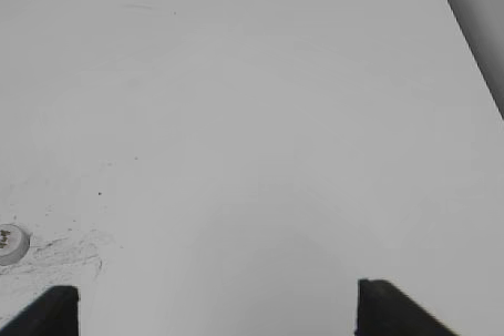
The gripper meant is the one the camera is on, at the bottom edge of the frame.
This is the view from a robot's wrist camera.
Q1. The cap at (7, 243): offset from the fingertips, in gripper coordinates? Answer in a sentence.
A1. In the gripper's frame, the offset from the fingertips to the cap at (7, 243) is 150 mm to the left, 112 mm down and 254 mm forward.

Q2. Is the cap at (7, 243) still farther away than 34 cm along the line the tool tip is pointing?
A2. No

